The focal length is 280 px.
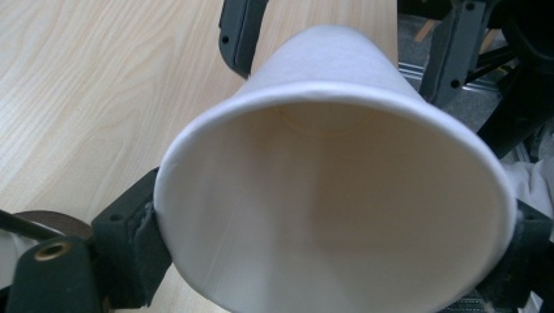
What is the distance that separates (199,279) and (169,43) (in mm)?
274

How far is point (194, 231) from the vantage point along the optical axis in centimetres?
7.9

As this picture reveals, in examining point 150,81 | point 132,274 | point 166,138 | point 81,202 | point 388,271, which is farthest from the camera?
point 150,81

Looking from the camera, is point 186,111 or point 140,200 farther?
point 186,111

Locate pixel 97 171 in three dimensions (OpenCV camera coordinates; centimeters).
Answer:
(-13.8, 1.1, 21.5)

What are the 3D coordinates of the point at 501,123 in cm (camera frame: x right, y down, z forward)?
(32.6, -4.9, 41.0)

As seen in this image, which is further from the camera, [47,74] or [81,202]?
[47,74]

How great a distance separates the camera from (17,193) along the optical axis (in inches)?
7.91

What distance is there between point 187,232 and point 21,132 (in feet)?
0.768

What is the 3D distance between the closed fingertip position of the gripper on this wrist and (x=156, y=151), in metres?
0.159

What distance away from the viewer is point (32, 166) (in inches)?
8.33

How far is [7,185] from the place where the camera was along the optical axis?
203mm

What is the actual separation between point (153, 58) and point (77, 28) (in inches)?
3.38

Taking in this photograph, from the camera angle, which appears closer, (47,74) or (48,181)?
(48,181)

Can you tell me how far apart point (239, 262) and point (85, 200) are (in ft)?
0.561

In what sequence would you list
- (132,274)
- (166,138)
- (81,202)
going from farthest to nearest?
1. (166,138)
2. (81,202)
3. (132,274)

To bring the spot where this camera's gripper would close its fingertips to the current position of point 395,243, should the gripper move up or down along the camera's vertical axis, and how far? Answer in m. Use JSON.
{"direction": "down", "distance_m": 0.020}

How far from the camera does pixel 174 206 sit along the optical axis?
7.2 centimetres

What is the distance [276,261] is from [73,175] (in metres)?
0.193

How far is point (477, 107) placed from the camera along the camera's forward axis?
117.5 cm

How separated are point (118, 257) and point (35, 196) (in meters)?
0.199

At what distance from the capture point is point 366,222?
100 mm

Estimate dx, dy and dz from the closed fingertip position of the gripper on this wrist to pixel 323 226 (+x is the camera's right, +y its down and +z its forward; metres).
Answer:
(0.007, 0.018, -0.009)

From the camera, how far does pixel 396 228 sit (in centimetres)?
9.1

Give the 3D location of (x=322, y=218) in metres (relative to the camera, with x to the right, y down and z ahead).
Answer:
(0.017, 0.023, 0.107)

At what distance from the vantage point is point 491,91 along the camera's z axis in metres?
1.230

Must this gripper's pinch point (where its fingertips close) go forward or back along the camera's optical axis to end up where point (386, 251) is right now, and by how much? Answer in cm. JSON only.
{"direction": "back", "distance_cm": 2.3}
